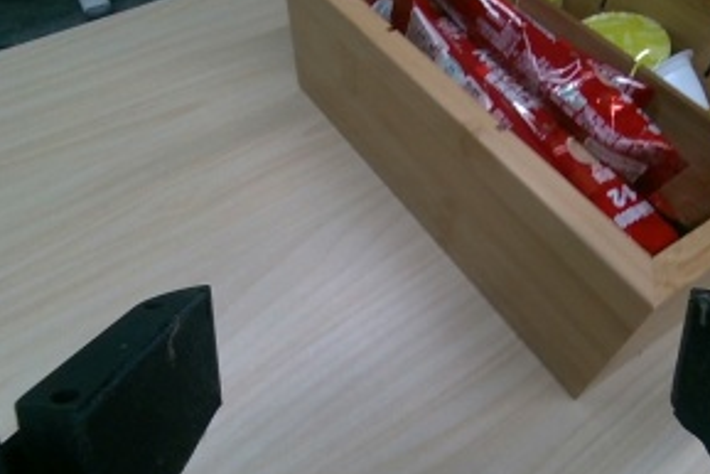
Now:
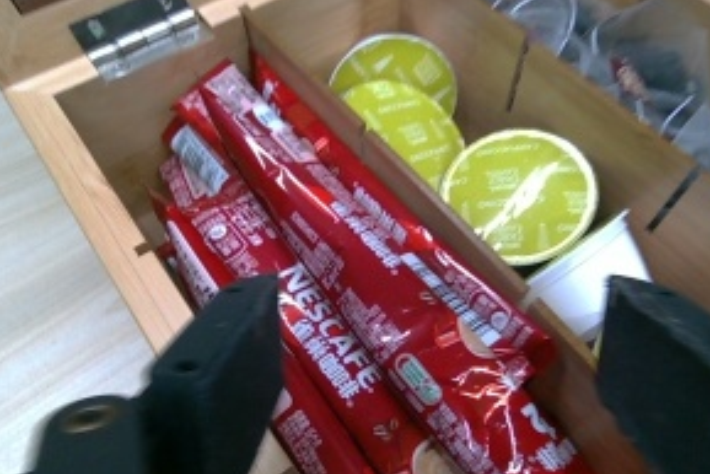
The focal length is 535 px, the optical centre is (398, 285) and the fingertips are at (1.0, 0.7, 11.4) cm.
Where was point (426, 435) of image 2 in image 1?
[572, 135]
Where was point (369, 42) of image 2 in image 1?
out of view
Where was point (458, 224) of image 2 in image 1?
[593, 36]
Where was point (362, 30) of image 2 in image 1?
out of view
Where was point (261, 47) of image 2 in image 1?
out of view
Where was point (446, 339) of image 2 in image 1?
[587, 75]
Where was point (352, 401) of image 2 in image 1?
[526, 114]
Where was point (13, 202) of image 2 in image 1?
[228, 68]
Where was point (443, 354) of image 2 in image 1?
[586, 84]
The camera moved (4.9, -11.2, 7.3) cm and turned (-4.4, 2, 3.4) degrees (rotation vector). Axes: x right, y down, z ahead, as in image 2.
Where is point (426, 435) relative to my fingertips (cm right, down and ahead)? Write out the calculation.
Same point in image 1: (572, 135)
Lens distortion: small
Without the rotation = (572, 135) rotated by (4.4, -2, -3.4) degrees = (545, 82)
Shift in y = 82 - 435 = -353 px
Pixels from centre = 82 - 285 = -203 px
Depth = (focal length × move down - pixels from centre × move ahead) / shift = (535 × (-11.2) - (-203) × 7.3) / (-353) = (-5992 - (-1481.9)) / (-353) = -4510.1 / (-353) = 12.8 cm
Right of the camera = (x - centre x) × depth / focal length = (426 - 398) × 12.8 / 535 = 0.7 cm
Down from the camera = (y - centre y) × depth / focal length = (435 - 285) × 12.8 / 535 = 3.6 cm
From the fingertips = (right, down, depth) - fingertips = (0.7, 3.6, 12.8) - (1.0, 0.7, 11.4) = (-0.3, 2.9, 1.4) cm
Would closing now pinch that exact spot? no
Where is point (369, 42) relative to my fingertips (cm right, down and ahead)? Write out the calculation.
Same point in image 1: out of view, so can't triangulate
Depth ≈ 20.5 cm
Right of the camera = (x - centre x) × depth / focal length = (369 - 398) × 20.5 / 535 = -1.1 cm
Down from the camera = (y - centre y) × depth / focal length = (42 - 285) × 20.5 / 535 = -9.3 cm
From the fingertips = (right, down, depth) - fingertips = (-1.1, -9.3, 20.5) - (1.0, 0.7, 11.4) = (-2.1, -10.0, 9.1) cm
Would closing now pinch that exact spot? no
